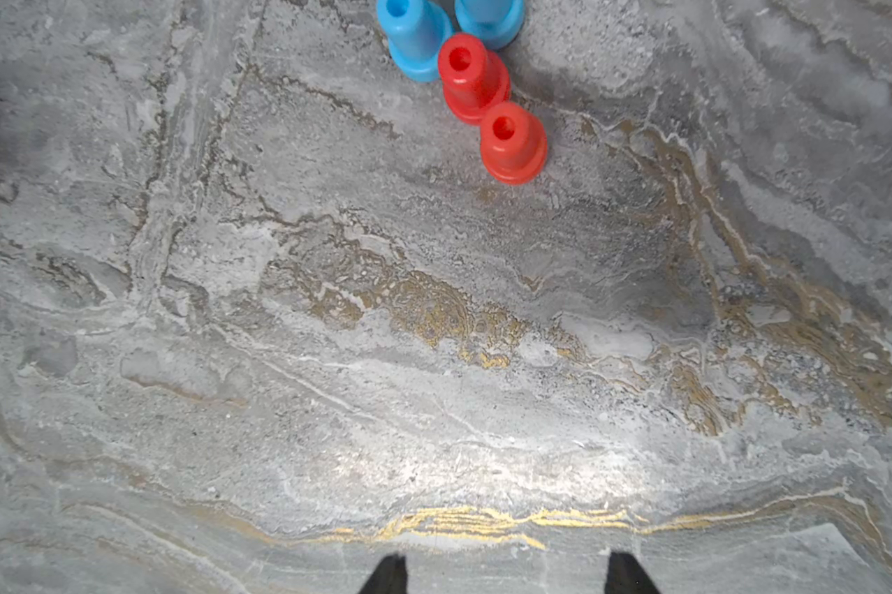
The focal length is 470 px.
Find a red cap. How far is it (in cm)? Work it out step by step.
Position in the image: (473, 73)
Edge pixels: (444, 96), (495, 54)
Size in the image = √((495 − 444)² + (96 − 54)²) = 66 px
True size ≈ 2.3 cm
Depth = focal length × true size ÷ size in the image = 470 × 2.3 ÷ 66 = 16.4 cm
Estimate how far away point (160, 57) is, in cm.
21.1
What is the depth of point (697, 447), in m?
0.195
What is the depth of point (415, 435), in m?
0.211
